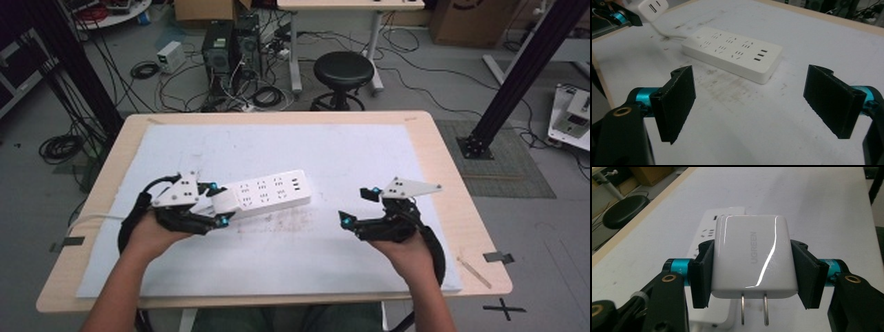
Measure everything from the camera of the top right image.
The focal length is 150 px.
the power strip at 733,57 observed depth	0.286 m
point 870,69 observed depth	0.265 m
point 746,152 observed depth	0.196 m
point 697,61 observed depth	0.335 m
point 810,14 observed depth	0.427 m
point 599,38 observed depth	0.461 m
